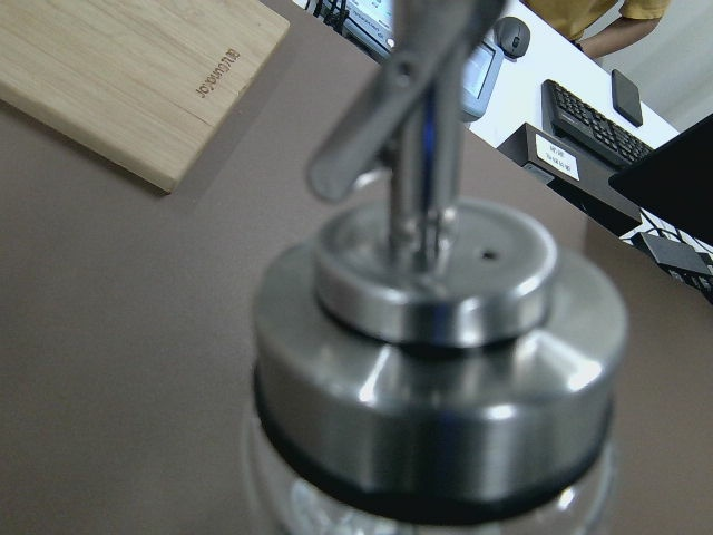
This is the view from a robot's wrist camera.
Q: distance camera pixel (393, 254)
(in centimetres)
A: around 17.1 cm
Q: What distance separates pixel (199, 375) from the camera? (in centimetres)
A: around 32.4 cm
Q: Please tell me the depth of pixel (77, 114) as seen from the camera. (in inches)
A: around 13.7 in
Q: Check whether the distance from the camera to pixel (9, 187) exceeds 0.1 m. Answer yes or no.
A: yes
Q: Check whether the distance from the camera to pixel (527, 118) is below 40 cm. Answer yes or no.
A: no
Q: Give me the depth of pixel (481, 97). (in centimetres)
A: around 78.6 cm
